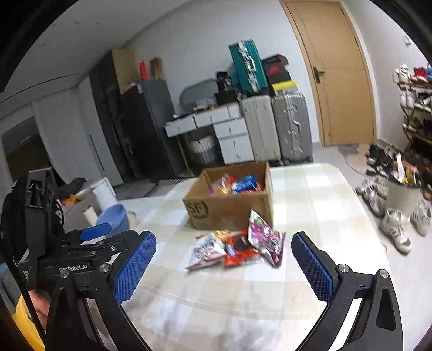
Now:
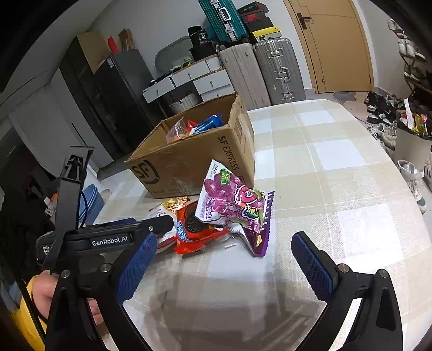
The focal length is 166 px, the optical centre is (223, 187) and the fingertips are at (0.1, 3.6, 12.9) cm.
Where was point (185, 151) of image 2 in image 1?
[234, 201]
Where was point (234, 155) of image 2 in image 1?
[266, 208]
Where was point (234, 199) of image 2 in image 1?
[264, 234]
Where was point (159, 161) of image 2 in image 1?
[212, 204]
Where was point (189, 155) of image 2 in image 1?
[236, 205]
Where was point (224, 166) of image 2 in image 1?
[257, 214]
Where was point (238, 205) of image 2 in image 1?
[268, 237]
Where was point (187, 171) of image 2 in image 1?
[231, 214]
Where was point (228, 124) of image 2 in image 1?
[266, 190]
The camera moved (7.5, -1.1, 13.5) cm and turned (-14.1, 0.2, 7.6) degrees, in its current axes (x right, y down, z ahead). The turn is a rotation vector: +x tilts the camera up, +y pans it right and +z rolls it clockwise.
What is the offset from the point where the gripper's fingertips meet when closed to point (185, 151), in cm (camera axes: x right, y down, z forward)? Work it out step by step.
In image 1: (234, 201)
Lens distortion: small
With the camera's turn undone = (234, 201) rotated by (14.1, -0.2, -7.6) degrees = (233, 158)
Disparity in x = 233 − 185 = 48 px
Pixels from centre = 233 − 223 = 10 px
Depth = (focal length × move right − pixels from centre × move ahead) / disparity = (166 × 7.5 − 10 × 13.5) / 48 = (1245 − 135) / 48 = 1110 / 48 = 23.1 cm
Right of the camera ≈ -5.5 cm
Down from the camera ≈ -5.1 cm
Offset = (right, down, depth) − fingertips = (-5.5, -5.1, 23.1) − (0.1, 3.6, 12.9) = (-5.6, -8.7, 10.2) cm
Between the fingers? no
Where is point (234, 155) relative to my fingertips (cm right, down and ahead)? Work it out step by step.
In image 1: (266, 208)
Lens distortion: small
With the camera's turn undone = (266, 208) rotated by (14.1, -0.2, -7.6) degrees = (265, 161)
Disparity in x = 265 − 234 = 31 px
Pixels from centre = 265 − 223 = 42 px
Depth = (focal length × move right − pixels from centre × move ahead) / disparity = (166 × 7.5 − 42 × 13.5) / 31 = (1245 − 567) / 31 = 678 / 31 = 21.9 cm
Right of the camera = (x − centre x) × depth / focal length = (234 − 223) × 21.9 / 166 = 1.5 cm
Down from the camera = (y − centre y) × depth / focal length = (155 − 187) × 21.9 / 166 = -4.2 cm
Offset = (right, down, depth) − fingertips = (1.5, -4.2, 21.9) − (0.1, 3.6, 12.9) = (1.4, -7.8, 9.0) cm
Between the fingers? no
